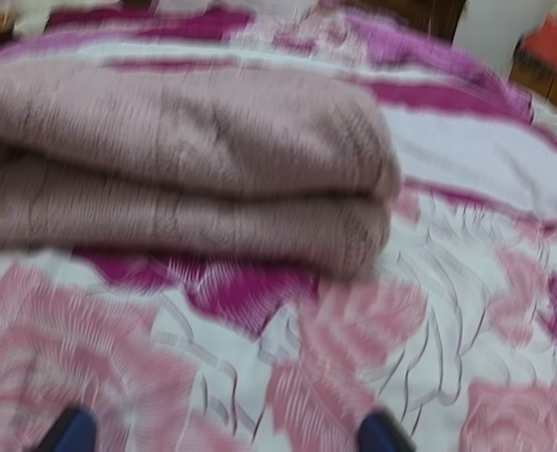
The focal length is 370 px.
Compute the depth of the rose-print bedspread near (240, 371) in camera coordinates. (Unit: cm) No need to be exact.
10 centimetres.

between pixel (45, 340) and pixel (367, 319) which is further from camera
Pixel (367, 319).

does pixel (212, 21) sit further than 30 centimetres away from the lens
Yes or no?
Yes.

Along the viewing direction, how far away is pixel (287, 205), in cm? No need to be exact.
14 centimetres.

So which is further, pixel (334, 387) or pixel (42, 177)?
Pixel (42, 177).

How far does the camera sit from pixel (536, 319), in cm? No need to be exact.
15 centimetres.

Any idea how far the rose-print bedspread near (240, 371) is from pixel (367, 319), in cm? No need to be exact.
5 centimetres.

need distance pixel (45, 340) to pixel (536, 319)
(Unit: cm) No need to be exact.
21 centimetres.

